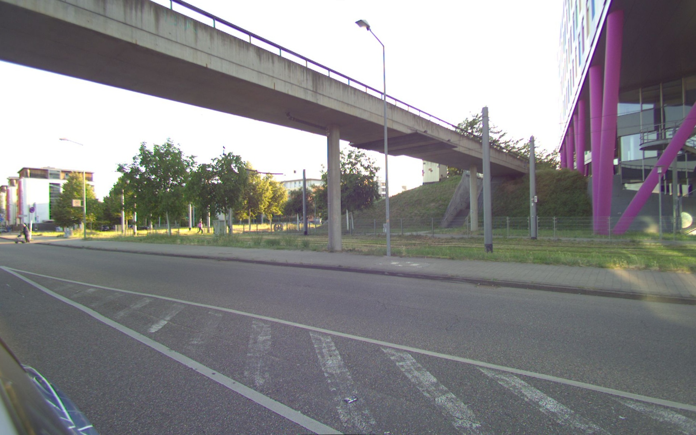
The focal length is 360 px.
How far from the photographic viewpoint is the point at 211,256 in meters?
16.2

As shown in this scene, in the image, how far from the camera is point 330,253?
52.1ft

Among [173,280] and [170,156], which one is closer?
[173,280]

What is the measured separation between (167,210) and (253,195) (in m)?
28.2

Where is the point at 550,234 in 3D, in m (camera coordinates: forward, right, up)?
(24.85, 14.27, -1.22)

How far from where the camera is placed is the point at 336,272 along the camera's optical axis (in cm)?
1113

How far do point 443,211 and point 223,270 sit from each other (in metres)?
31.4

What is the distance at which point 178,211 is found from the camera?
1090 inches

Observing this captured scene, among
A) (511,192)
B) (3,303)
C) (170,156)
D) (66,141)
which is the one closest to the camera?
(3,303)

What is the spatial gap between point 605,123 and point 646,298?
18.5 m

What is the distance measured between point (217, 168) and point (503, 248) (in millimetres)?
18304

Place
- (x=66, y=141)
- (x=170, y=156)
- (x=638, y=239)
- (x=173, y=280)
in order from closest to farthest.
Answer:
(x=173, y=280) < (x=638, y=239) < (x=170, y=156) < (x=66, y=141)

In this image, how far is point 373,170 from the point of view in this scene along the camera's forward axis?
3529 cm

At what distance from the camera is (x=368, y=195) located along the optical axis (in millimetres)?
33159

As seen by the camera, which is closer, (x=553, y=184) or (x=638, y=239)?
(x=638, y=239)

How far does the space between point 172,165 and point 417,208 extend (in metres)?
26.3

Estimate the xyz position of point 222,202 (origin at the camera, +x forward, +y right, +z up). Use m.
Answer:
(23.76, -7.90, 0.88)

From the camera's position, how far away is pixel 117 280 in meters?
9.70

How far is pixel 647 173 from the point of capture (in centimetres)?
2942

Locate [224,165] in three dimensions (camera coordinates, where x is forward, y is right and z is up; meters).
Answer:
(23.95, -7.82, 3.29)

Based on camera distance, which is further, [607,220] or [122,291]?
[607,220]

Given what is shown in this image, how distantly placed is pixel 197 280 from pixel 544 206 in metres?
32.0

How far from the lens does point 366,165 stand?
34275mm
